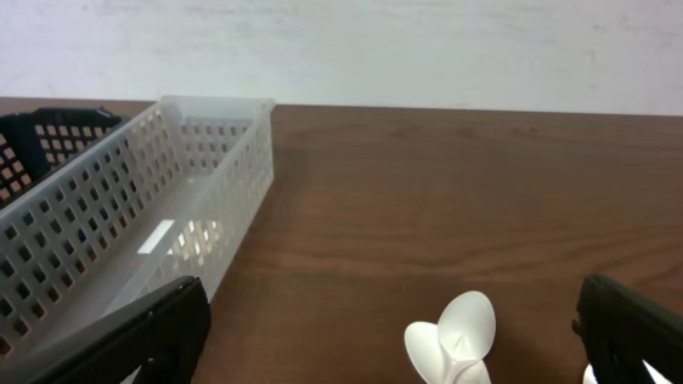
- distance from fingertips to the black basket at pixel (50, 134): 17.3 in
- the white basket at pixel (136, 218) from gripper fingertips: 13.9 in
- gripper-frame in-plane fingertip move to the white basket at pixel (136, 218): left 9.1 in / down 4.9 in
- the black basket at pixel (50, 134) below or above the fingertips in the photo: above
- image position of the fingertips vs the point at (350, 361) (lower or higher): higher
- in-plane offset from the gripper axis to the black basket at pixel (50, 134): left 13.0 in / down 2.4 in
